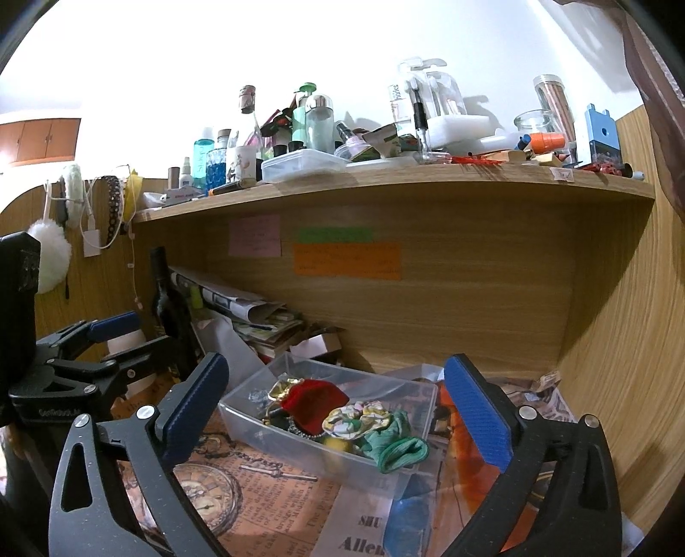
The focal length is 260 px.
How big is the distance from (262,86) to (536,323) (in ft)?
2.457

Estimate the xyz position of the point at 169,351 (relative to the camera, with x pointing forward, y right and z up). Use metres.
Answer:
(0.133, -0.100, -0.041)

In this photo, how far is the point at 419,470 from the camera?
0.860 feet

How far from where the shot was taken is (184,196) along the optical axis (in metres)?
0.371

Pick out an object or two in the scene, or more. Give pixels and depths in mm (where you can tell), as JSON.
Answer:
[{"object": "green cloth", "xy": [400, 446], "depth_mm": 219}, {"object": "dark wine bottle", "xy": [169, 304], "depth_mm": 381}, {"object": "red velvet pouch", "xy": [315, 405], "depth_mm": 315}, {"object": "cluttered shelf", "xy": [385, 180], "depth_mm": 207}, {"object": "clear plastic bin", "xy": [300, 454]}, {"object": "floral scrunchie", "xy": [358, 422], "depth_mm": 259}]

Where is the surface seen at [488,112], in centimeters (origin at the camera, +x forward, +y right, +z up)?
(32.3, 25.8, 29.2)

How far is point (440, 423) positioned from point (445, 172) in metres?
0.349

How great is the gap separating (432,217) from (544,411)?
1.281ft

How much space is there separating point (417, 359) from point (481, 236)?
0.807ft

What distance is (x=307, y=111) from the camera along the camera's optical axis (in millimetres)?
327

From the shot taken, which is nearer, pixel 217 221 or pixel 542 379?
pixel 542 379

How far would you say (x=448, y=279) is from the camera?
408 millimetres

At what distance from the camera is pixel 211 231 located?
0.585 meters

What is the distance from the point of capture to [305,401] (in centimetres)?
31.2

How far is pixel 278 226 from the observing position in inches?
20.13

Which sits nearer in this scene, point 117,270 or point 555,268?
point 555,268

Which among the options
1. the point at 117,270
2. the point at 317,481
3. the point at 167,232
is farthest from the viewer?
the point at 167,232

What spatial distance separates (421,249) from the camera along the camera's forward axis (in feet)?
1.363
